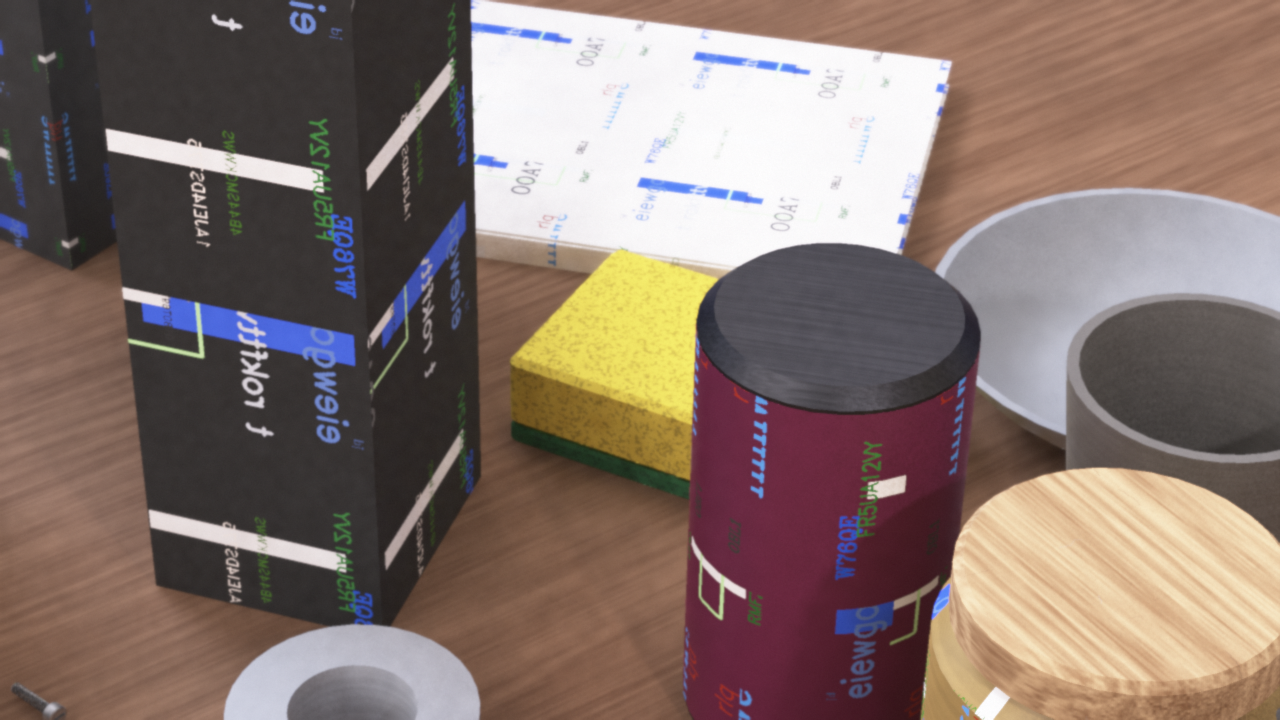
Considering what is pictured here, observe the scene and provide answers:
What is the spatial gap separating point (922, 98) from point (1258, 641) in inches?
16.23

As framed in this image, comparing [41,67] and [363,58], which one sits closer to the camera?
[363,58]

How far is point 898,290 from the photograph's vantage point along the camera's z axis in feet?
2.105

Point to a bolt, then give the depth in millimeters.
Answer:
(39,703), 694 millimeters

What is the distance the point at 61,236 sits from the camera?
851 mm

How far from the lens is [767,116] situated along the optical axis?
0.922 metres

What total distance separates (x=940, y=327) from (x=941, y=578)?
0.066 m

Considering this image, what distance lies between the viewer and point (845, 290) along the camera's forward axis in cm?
64.1

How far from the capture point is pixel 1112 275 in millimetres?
849

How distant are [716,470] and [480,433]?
6.63 inches

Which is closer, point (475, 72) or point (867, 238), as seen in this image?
point (867, 238)

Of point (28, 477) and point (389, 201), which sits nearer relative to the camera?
point (389, 201)

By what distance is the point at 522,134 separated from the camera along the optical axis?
91.0 centimetres

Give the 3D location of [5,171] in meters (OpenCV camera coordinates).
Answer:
(-0.197, -0.058, 0.851)

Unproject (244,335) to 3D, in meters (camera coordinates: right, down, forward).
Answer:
(-0.097, -0.006, 0.676)

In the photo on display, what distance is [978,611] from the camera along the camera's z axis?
555 mm

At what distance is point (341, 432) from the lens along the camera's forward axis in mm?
684

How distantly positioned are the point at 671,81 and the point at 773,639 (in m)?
0.330
